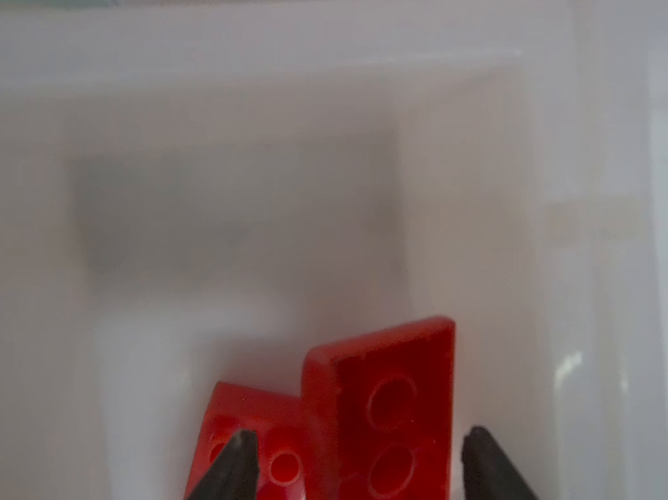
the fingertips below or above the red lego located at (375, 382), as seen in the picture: below
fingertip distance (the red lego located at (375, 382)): 0.8 in
